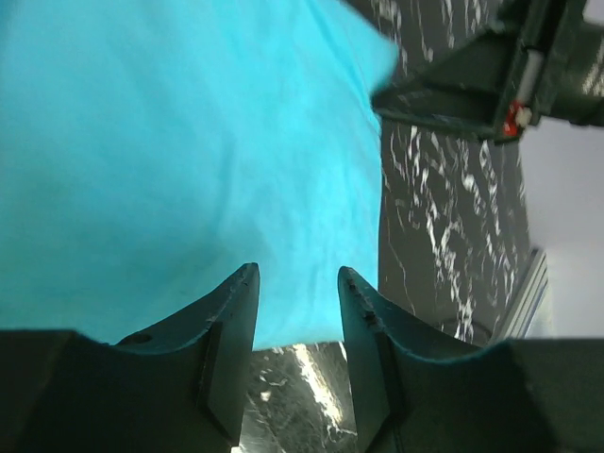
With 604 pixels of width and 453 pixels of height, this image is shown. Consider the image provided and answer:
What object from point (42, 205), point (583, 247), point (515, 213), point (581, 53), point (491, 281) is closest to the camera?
point (42, 205)

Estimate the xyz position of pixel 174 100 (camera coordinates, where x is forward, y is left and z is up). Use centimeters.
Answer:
(15.3, 5.4, 5.4)

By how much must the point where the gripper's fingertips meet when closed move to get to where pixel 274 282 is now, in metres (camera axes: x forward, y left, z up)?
(0.043, 0.013, -0.008)

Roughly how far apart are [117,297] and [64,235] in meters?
0.031

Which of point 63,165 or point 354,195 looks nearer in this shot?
point 63,165

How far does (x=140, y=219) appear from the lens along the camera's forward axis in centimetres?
14.9

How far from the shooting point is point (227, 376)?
0.313 ft

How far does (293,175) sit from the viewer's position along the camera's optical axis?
197 mm

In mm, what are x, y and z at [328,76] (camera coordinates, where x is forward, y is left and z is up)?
(216, -15, 90)

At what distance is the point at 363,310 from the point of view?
0.331 feet

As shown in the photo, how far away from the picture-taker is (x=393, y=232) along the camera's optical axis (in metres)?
0.314

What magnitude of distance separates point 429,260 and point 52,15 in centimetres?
33.5

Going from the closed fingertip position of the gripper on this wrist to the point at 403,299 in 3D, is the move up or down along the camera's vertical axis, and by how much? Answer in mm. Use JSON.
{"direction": "down", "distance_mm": 44}

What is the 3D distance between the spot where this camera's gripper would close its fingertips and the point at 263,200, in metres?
0.052

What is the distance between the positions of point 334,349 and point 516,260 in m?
0.423

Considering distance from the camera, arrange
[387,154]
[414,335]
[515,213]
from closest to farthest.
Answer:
[414,335], [387,154], [515,213]

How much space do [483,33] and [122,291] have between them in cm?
24.7

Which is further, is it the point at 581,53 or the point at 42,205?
the point at 581,53

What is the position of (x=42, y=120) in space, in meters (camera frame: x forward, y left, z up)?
(0.126, 0.090, 0.038)

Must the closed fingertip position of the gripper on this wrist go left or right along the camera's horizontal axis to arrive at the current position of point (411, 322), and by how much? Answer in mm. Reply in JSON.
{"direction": "right", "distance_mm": 29}

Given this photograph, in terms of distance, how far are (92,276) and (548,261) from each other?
77.5 centimetres

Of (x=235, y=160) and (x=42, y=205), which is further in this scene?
(x=235, y=160)

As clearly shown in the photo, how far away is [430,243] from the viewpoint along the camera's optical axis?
0.363 m

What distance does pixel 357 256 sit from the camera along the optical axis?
0.769 ft

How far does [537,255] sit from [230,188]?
66.3 centimetres

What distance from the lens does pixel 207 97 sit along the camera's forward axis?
0.162 m

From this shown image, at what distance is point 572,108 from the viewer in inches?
8.83
